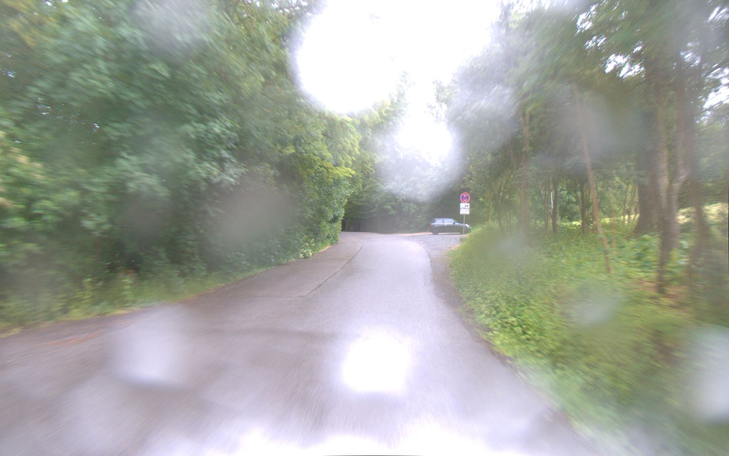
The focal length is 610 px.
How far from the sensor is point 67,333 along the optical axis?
9.74m

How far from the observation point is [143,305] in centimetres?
1201

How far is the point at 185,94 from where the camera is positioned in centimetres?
1259

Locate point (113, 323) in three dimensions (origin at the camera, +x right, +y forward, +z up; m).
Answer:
(-4.39, 10.48, -1.61)

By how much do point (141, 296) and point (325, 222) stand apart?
2562cm

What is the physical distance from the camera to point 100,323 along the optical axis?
1034 centimetres

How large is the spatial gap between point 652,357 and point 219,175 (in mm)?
8410

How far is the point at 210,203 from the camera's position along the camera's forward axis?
49.1 ft

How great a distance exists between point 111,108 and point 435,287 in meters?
8.83

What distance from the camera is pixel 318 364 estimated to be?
23.3ft

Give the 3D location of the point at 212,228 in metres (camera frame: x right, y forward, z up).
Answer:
(-4.14, 16.11, -0.11)

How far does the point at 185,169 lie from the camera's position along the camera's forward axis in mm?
11282

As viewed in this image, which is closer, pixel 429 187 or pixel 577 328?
pixel 577 328

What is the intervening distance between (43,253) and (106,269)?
3755mm

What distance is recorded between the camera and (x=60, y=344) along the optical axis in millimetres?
9003

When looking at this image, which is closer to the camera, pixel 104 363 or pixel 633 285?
pixel 104 363

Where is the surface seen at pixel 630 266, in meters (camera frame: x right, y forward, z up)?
(4.92, 11.59, -0.76)

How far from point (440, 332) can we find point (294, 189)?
49.4 ft

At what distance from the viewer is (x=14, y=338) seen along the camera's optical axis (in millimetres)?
9642

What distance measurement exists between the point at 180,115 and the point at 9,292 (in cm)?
444

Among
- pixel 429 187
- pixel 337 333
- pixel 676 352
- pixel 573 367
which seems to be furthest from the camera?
pixel 429 187

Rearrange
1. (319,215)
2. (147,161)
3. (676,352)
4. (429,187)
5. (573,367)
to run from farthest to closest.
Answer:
(429,187), (319,215), (147,161), (573,367), (676,352)
